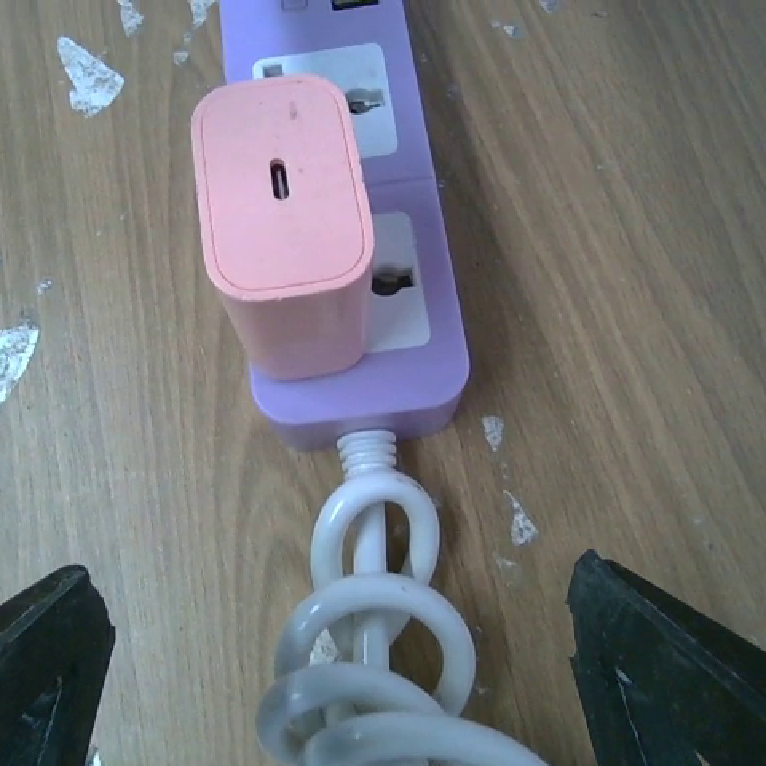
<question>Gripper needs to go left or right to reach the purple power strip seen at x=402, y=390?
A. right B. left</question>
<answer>A.</answer>
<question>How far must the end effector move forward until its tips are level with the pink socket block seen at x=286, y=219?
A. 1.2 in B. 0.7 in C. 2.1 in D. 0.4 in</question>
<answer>A.</answer>
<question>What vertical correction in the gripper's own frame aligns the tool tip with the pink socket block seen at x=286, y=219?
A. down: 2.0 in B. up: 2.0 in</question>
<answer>B.</answer>
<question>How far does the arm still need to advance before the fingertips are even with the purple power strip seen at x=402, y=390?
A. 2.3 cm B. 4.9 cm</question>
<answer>B.</answer>
